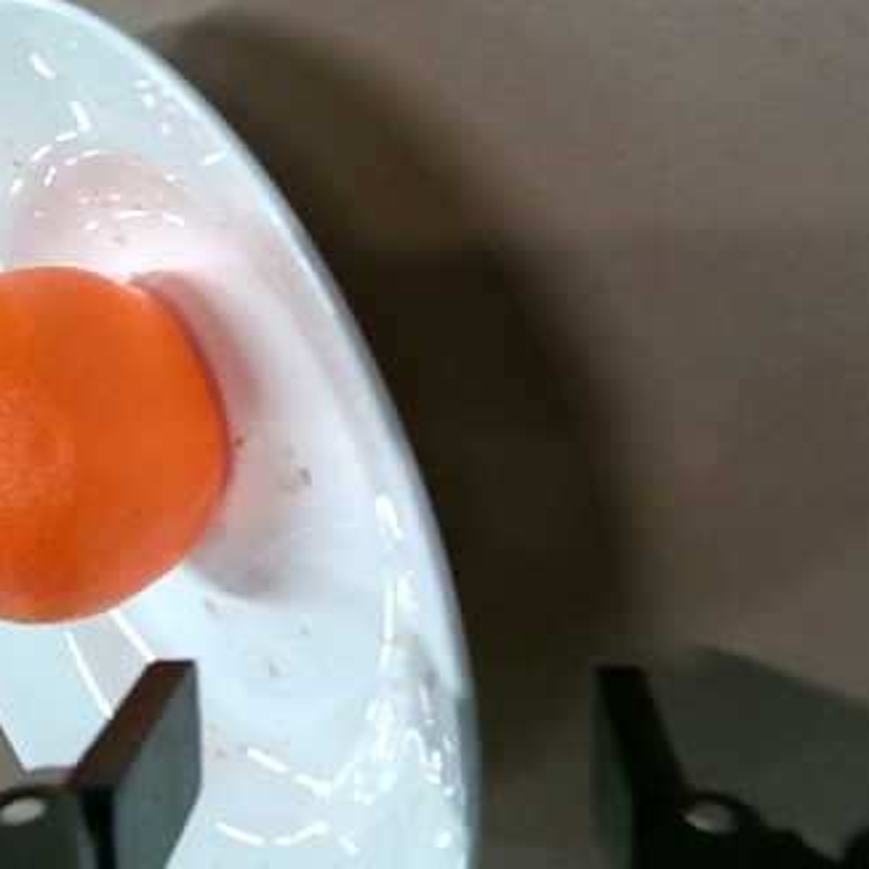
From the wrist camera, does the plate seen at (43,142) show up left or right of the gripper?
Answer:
I'd say left.
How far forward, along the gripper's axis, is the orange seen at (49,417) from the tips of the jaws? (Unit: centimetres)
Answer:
The orange seen at (49,417) is 3.6 cm ahead.
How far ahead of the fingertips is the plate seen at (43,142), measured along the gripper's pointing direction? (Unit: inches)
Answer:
3.0 in.
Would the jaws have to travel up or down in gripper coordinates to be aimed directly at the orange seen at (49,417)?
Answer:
In the gripper's frame, the vertical direction toward the orange seen at (49,417) is up.
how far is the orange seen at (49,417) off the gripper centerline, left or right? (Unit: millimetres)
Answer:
Roughly 68 mm to the left for the orange seen at (49,417).
